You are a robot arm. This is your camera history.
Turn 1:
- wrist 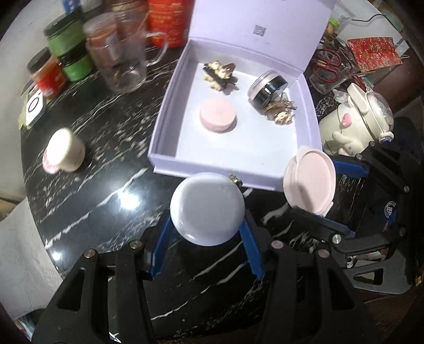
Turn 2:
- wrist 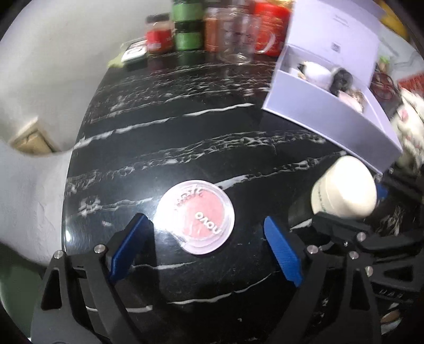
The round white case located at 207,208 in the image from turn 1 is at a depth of 10.4 cm.
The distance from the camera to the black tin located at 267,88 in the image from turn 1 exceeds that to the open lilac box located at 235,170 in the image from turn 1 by 3.9 cm.
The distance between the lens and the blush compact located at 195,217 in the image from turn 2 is 11.1 cm.
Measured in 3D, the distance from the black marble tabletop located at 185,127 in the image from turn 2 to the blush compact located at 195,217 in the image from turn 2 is 9.1 cm.
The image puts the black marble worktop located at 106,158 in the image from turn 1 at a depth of 18.7 cm.
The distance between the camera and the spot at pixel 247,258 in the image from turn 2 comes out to 9.7 cm.
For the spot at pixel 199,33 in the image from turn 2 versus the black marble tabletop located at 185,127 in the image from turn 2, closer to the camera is the black marble tabletop located at 185,127 in the image from turn 2.
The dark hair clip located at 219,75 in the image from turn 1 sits 20.3 cm from the camera.
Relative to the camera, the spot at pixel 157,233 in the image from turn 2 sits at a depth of 10.6 cm.
